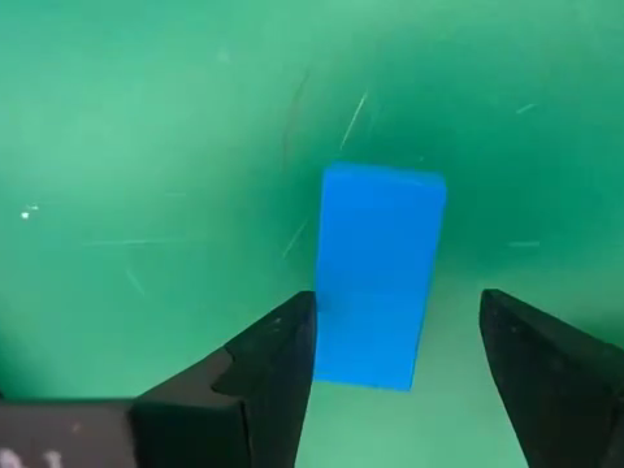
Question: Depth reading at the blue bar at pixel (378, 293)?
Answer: around 10.2 centimeters

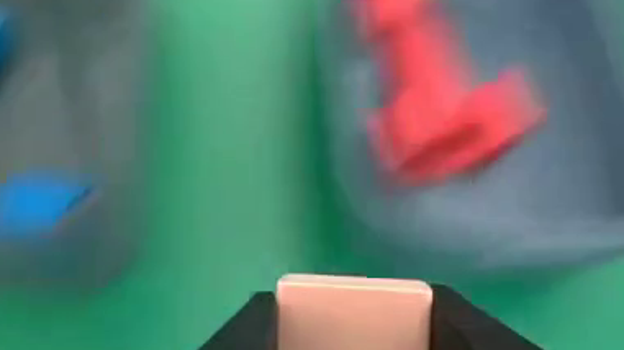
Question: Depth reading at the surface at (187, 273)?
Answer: around 22.5 centimeters

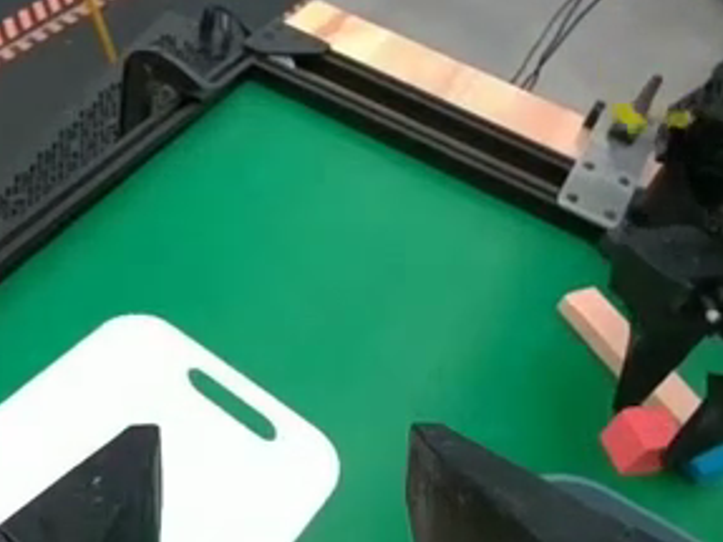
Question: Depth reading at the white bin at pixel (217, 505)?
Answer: around 42.2 centimeters

